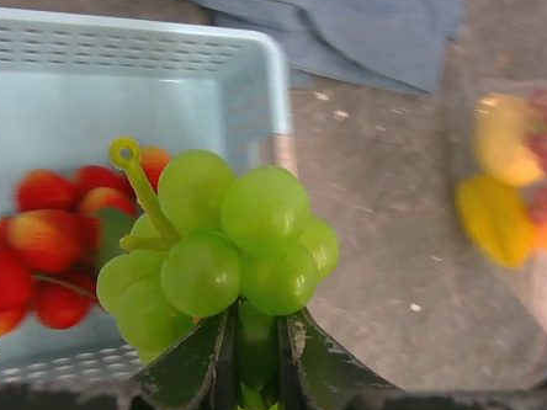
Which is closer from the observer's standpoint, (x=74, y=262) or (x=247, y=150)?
(x=74, y=262)

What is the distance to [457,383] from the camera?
0.504 m

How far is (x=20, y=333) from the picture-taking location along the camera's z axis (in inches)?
12.28

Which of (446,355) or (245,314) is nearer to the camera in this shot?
(245,314)

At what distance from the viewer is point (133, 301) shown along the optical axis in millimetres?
128

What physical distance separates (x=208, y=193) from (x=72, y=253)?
0.170 metres

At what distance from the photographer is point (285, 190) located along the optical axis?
114 millimetres

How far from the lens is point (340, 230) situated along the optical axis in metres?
0.436

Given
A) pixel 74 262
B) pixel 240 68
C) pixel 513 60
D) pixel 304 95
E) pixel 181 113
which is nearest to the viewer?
pixel 74 262

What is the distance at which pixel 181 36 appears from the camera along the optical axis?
285mm

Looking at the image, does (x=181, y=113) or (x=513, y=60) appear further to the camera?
(x=513, y=60)

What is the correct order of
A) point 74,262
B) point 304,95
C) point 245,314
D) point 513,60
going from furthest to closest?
point 513,60, point 304,95, point 74,262, point 245,314

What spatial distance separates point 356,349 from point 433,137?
224 mm

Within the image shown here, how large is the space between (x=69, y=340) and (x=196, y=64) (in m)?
0.210

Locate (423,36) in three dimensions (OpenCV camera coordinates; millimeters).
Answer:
(140, -158, 458)

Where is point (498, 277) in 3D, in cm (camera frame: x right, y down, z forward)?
(25.0, 8.1, 53.4)

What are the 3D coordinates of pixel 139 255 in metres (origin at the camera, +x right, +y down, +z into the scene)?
(-0.038, 0.015, 0.137)

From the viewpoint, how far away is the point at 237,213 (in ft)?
0.370

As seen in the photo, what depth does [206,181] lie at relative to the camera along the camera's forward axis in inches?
4.75

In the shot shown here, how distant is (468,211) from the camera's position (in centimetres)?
47.1

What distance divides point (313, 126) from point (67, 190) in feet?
0.717

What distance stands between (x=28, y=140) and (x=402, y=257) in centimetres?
33.9

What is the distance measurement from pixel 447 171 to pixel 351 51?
0.170m
